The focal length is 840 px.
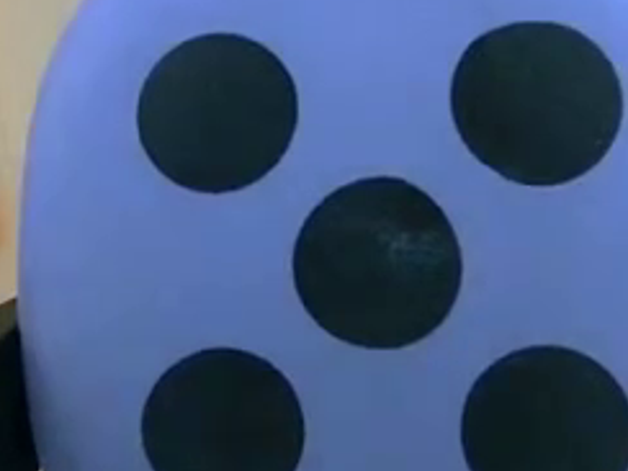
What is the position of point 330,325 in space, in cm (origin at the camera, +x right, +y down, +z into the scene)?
(0.2, 0.9, 8.3)

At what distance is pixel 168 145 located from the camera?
0.08m

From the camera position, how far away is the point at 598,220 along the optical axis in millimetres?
82

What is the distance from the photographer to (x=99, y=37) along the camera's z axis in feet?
0.28

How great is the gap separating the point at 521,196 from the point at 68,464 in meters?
0.05

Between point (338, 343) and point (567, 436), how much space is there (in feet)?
0.08

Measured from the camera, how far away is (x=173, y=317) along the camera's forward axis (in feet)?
0.28

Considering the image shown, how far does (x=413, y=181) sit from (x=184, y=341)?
28mm

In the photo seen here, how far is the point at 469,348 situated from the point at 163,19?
0.148 ft

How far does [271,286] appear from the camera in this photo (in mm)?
84

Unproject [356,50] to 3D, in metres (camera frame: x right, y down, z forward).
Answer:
(0.004, -0.019, 0.082)

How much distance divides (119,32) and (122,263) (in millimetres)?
24

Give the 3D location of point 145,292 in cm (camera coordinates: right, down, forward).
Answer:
(-1.7, 0.6, 8.4)

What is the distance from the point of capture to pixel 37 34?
0.29 meters

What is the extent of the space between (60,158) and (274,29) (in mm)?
26

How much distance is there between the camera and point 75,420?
86mm

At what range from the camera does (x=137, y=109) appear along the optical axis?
8.3 centimetres

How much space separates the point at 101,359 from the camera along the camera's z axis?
85 millimetres
